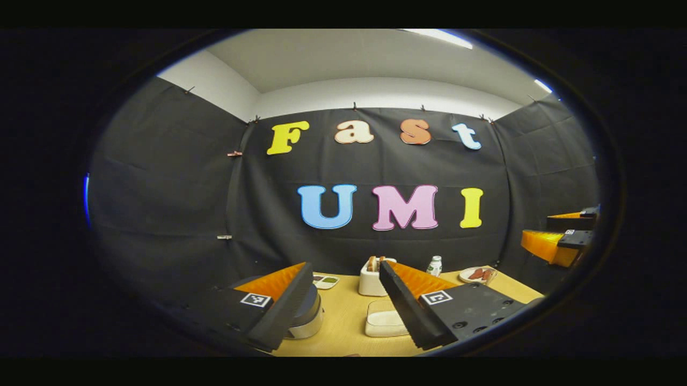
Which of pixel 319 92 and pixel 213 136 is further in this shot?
pixel 319 92

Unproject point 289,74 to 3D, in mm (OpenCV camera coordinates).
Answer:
(-443, -1141, 1010)

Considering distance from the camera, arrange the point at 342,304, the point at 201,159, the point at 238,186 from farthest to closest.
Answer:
the point at 238,186 > the point at 201,159 > the point at 342,304

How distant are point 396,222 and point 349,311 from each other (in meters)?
0.553

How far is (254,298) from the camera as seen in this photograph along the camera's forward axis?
0.062m

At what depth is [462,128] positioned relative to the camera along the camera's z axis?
804 millimetres

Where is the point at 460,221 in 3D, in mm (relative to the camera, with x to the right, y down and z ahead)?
(613, 147, 741)

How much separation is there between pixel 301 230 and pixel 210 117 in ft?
3.442

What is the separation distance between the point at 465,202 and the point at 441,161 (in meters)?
0.291

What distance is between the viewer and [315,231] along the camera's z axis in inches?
36.01

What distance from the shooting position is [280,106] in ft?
3.734

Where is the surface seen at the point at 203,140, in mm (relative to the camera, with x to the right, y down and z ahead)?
(-870, -399, 745)

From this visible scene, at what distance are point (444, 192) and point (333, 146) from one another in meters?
0.673

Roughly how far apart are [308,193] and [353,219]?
0.295 metres

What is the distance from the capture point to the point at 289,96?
3.736ft

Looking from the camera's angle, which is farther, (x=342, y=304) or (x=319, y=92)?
(x=319, y=92)

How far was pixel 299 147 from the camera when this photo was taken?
37.06 inches

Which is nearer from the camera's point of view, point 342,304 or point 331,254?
point 342,304

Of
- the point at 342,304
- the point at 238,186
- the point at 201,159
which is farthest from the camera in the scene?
the point at 238,186

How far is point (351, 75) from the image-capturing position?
41.01 inches

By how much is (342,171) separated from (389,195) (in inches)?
11.42

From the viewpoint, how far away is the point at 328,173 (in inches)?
36.30

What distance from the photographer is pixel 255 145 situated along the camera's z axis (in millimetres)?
974
